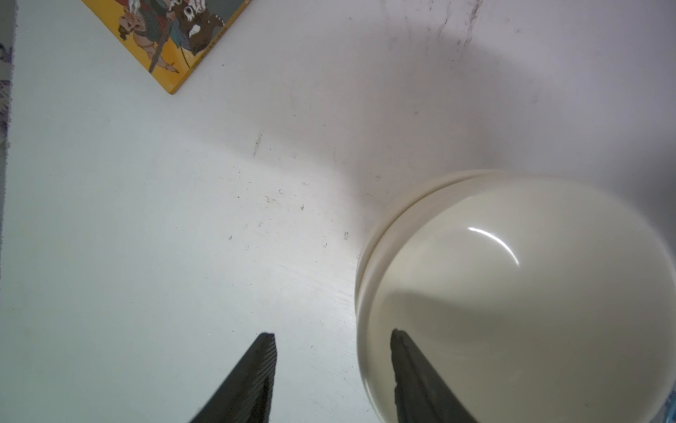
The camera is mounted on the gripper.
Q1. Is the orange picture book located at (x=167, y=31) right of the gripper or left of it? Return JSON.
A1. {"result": "left"}

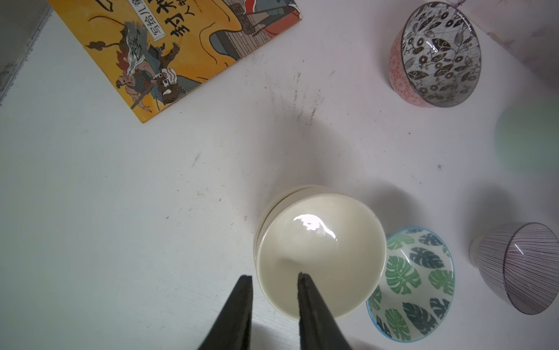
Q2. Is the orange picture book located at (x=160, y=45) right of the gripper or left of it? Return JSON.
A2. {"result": "left"}

